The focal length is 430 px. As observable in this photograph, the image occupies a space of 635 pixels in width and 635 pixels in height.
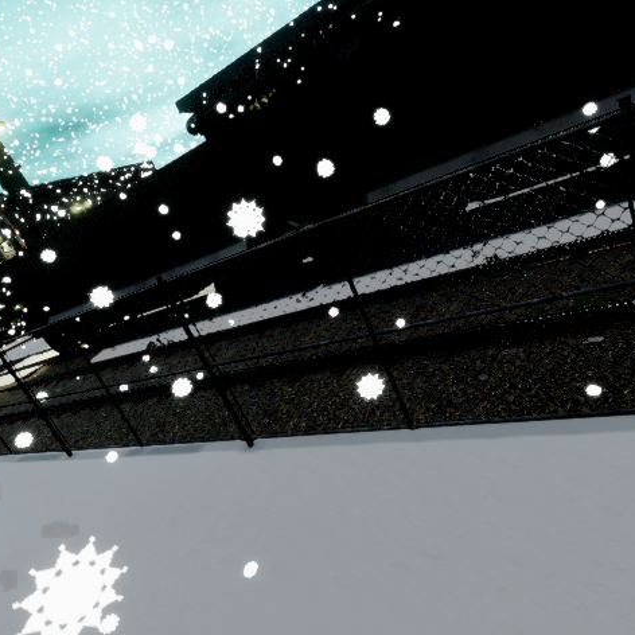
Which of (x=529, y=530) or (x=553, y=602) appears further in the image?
(x=529, y=530)

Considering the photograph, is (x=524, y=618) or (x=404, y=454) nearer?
(x=524, y=618)

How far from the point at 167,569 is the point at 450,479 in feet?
8.86

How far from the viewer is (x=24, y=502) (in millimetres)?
6534

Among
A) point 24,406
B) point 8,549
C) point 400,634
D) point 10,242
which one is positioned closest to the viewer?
point 400,634

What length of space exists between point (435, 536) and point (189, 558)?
89.6 inches

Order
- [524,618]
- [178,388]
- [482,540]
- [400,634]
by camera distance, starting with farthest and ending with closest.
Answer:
1. [178,388]
2. [482,540]
3. [400,634]
4. [524,618]

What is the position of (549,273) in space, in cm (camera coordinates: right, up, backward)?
(311, 59, -564)

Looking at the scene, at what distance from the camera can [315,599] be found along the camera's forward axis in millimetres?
3382

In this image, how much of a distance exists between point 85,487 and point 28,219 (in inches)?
692

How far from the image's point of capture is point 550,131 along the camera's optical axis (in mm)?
6742

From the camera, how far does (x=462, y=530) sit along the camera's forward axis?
325 cm

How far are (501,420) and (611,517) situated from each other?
98 centimetres

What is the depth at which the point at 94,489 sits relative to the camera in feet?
19.4

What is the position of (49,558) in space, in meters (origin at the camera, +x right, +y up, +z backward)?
(-3.00, -2.70, -5.04)

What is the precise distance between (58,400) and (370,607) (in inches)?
410

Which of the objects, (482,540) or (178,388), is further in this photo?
(178,388)

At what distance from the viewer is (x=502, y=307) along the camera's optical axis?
3135 millimetres

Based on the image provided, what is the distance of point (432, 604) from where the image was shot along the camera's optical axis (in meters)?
2.95

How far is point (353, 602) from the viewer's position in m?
3.22

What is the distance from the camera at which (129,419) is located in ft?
24.7

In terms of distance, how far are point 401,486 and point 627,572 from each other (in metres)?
1.61

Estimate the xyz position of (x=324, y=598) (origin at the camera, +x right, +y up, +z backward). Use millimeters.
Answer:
(65, -2128, -3358)
